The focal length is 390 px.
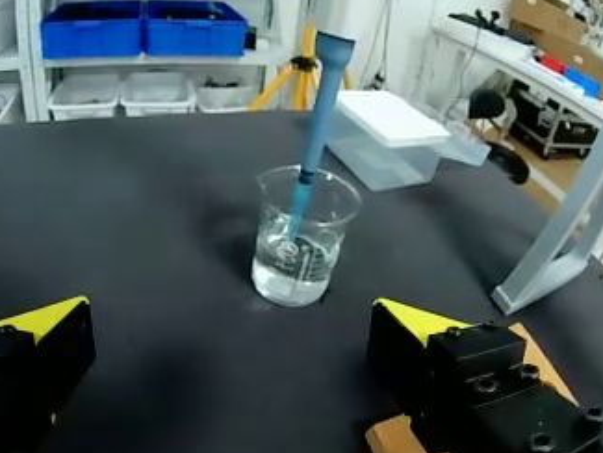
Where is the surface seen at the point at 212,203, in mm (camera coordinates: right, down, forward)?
(-82, -21, 356)

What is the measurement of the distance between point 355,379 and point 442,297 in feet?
0.375

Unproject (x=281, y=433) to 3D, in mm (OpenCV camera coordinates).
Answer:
(-7, 121, 205)

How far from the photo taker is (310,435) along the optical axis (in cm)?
20.7

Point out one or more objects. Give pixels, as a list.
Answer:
- beaker (301,236)

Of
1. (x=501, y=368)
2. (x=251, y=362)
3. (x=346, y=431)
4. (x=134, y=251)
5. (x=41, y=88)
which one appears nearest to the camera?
(x=501, y=368)

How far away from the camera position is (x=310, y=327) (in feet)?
0.886

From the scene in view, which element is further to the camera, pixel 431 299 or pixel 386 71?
pixel 386 71

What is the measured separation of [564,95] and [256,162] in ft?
5.717

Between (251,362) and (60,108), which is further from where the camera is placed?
(60,108)

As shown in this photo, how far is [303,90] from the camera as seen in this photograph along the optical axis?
5.455ft

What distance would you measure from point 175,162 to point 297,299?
21.5 cm

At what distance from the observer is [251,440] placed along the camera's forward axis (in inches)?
7.77

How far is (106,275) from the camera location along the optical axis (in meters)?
0.262

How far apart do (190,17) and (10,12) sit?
2.854 feet

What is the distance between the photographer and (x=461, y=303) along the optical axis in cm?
31.2

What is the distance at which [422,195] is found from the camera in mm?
433

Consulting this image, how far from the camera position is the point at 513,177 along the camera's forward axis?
1523 mm
